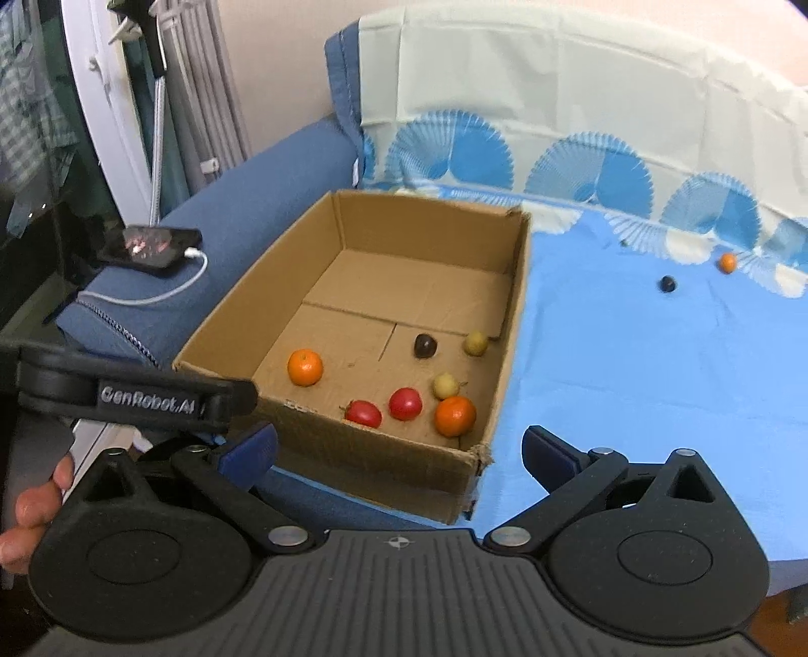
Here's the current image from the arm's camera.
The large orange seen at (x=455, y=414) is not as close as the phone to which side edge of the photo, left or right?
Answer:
Left.
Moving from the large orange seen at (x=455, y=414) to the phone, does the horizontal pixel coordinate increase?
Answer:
No.
